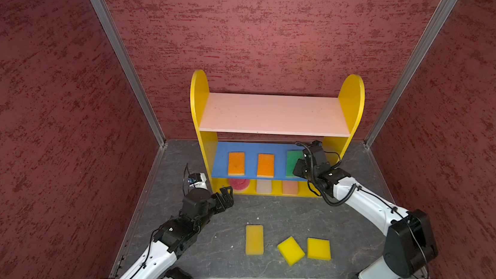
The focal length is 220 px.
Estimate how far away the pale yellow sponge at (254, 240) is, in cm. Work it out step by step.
Edge pixels: (254, 224), (254, 255)
Physical span ≈ 11.7 cm
Apparent span = 255 − 224 = 31 px
Depth = focal length × physical span / apparent span = 220 × 11.7 / 31 = 83.0 cm
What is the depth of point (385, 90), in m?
1.04
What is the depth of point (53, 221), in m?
0.60
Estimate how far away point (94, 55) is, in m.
0.76
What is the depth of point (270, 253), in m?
0.84
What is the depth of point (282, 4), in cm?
75.3
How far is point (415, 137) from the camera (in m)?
0.92
